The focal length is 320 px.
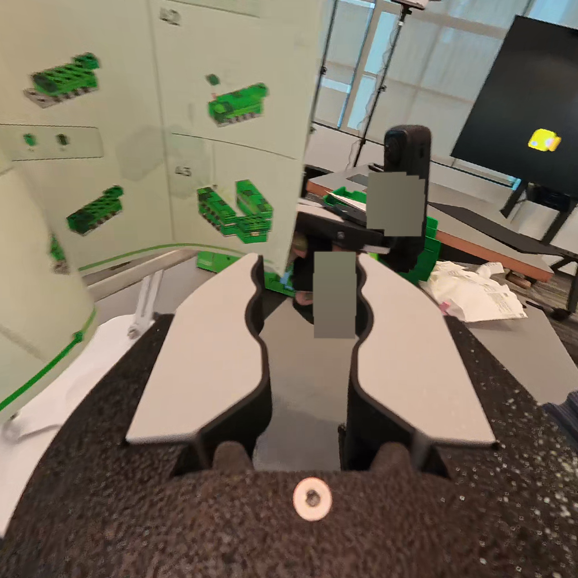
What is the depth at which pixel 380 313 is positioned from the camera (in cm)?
9.3

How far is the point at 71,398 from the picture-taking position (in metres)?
0.314

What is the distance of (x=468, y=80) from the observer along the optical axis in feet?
11.051

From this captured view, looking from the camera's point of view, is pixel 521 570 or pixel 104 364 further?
pixel 104 364

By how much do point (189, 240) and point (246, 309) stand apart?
0.173 m

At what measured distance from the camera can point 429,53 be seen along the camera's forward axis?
3428 mm

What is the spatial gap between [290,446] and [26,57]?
0.354m

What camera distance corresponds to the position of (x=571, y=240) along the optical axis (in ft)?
11.314

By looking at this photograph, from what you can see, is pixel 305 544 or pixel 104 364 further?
pixel 104 364

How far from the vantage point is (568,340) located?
219.7cm

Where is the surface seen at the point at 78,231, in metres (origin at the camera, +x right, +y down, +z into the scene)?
(-0.129, -0.036, 0.202)

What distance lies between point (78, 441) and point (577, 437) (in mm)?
376

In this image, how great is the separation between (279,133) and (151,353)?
17.0 centimetres

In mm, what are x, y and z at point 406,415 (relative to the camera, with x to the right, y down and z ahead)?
(25, 26, 65)

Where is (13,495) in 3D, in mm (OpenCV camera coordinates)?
(-200, 150, 249)

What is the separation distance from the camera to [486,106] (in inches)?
90.94

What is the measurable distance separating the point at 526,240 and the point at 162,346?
1.380 m

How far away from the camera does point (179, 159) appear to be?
219mm

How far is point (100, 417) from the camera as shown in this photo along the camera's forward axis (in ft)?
0.225

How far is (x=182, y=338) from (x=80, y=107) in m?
0.180
